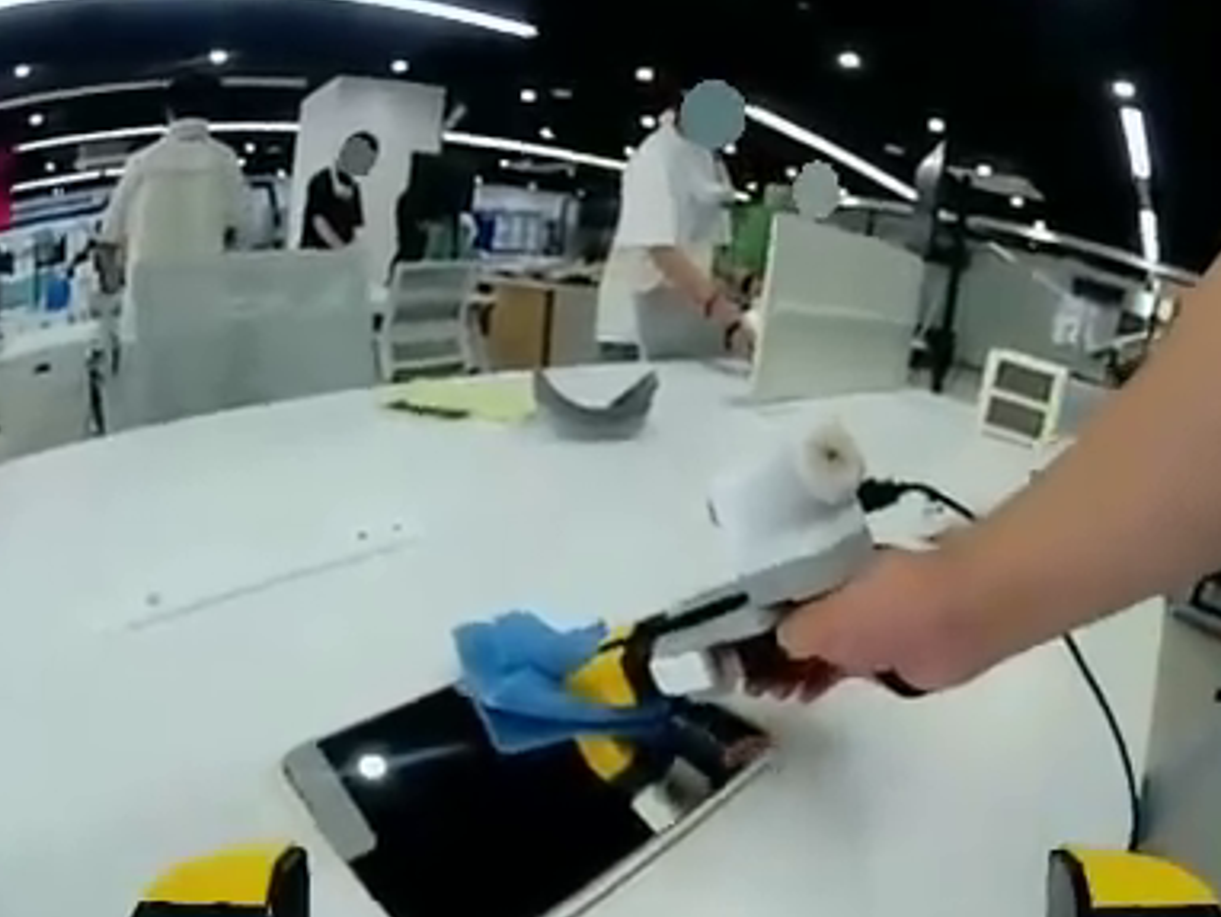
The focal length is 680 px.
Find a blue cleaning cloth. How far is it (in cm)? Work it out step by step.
Pixel: (519, 662)
Edge pixels: (553, 627), (569, 738)
Apparent size = sqrt((569 - 553)^2 + (738 - 627)^2) = 112 px
Physical size: about 6.6 cm
Depth = focal length * physical size / apparent size = 680 * 6.6 / 112 = 40.1 cm
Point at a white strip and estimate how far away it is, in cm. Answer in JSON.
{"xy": [513, 30], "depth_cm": 335.0}
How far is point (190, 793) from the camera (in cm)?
27.1
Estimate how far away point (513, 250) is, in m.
5.402
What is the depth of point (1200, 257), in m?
4.339
